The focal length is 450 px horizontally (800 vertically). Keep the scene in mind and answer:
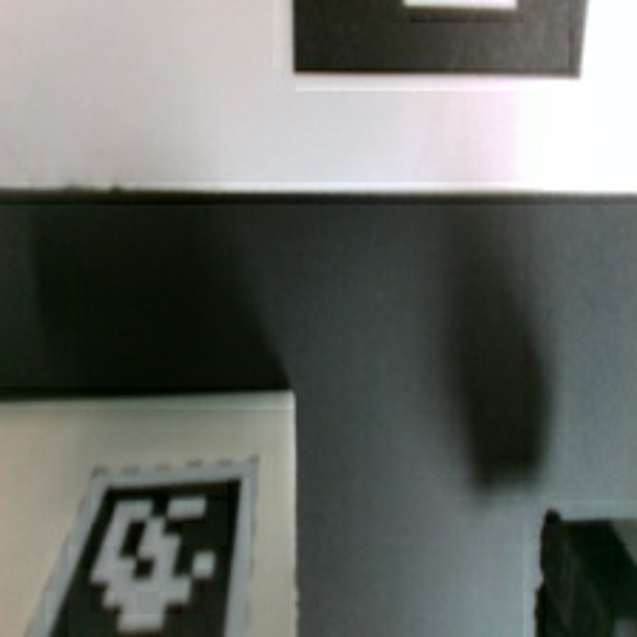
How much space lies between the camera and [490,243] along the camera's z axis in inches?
3.16

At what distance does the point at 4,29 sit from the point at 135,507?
0.05 m

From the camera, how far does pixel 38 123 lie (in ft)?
0.24

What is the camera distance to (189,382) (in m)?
0.08

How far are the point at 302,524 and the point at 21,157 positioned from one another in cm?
6.1

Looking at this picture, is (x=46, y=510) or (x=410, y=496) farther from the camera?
(x=410, y=496)

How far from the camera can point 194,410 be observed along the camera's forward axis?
0.263 ft

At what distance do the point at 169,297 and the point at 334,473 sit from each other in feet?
0.12

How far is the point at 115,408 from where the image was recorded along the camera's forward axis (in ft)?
0.26

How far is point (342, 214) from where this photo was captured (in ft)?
0.26

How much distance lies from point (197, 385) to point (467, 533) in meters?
0.06

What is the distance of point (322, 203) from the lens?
7.7cm

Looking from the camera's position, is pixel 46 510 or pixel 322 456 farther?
pixel 322 456

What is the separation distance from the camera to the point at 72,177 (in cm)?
7.5

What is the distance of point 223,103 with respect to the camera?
0.241 ft

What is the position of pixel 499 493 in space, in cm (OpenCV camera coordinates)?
(3.5, 2.0, 9.0)

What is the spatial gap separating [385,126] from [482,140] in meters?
0.02

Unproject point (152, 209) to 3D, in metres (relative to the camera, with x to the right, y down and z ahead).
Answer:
(-0.029, -0.010, 0.076)

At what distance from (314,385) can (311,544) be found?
20 millimetres

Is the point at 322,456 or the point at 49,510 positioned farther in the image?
the point at 322,456

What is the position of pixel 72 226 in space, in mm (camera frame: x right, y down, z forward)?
(-42, -8, 76)
